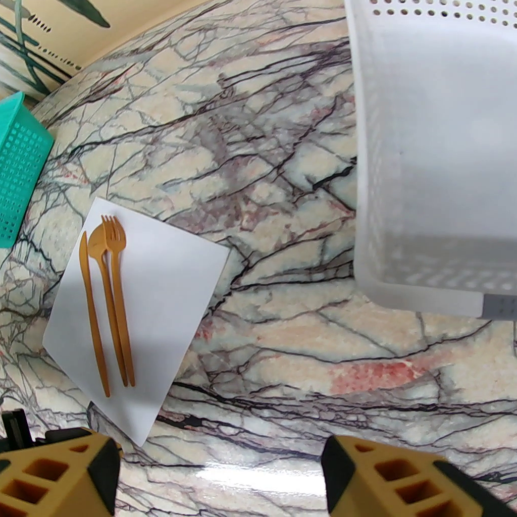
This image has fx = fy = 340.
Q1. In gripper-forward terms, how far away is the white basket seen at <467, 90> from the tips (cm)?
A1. 18.3 centimetres ahead.

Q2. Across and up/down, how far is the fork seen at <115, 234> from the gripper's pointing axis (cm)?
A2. The in-plane displacement from the gripper axis to the fork seen at <115, 234> amounts to 11.2 centimetres to the left and 4.3 centimetres down.

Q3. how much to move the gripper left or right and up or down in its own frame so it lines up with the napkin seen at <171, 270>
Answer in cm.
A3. Go 4.9 centimetres to the left and 6.0 centimetres down.

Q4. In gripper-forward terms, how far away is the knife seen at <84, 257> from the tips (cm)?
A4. 26.6 centimetres ahead.

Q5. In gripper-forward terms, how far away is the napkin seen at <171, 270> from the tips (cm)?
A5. 20.6 centimetres ahead.

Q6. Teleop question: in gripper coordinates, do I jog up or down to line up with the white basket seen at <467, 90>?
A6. The gripper should go up.

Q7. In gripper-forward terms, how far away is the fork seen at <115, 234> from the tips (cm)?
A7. 24.9 centimetres ahead.

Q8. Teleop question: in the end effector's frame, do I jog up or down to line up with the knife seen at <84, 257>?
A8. To aim directly at the knife seen at <84, 257>, the end effector must shift, in its own frame, down.

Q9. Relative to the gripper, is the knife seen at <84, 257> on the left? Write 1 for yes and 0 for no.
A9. 1

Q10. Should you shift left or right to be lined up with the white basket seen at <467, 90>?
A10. Hmm, right.

